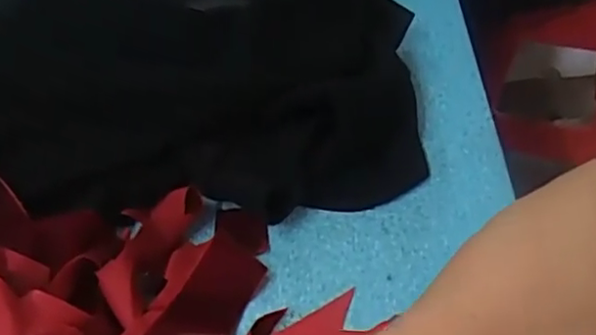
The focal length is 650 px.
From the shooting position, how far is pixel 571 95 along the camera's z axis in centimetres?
156.6

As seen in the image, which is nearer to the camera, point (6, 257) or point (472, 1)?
point (6, 257)

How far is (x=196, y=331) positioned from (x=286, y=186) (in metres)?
0.100

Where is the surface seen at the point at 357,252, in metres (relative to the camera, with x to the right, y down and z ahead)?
(0.037, 0.052, 0.398)

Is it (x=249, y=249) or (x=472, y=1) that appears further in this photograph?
(x=472, y=1)

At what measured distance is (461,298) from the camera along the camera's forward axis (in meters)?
0.303

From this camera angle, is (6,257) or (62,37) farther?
(62,37)

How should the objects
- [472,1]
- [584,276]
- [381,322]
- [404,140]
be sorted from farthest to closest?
[472,1] → [404,140] → [381,322] → [584,276]

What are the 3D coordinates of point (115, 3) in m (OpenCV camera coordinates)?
(-0.113, -0.102, 0.402)

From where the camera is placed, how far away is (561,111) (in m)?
1.584

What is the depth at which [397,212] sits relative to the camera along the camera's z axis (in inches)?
16.27

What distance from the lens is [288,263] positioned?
0.395m

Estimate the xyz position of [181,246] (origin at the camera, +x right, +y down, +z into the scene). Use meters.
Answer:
(-0.071, 0.048, 0.397)

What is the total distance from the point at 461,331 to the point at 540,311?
4.1 cm

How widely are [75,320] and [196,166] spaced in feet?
0.382

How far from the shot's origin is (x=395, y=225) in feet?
1.337

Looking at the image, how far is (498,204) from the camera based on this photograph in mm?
419

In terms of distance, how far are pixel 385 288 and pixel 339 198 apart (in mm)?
64

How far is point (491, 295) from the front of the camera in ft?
0.996

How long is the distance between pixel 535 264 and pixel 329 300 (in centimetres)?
12.1

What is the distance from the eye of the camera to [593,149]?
115.3cm

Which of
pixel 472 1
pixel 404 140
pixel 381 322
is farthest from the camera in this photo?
pixel 472 1

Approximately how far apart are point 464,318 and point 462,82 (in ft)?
0.773
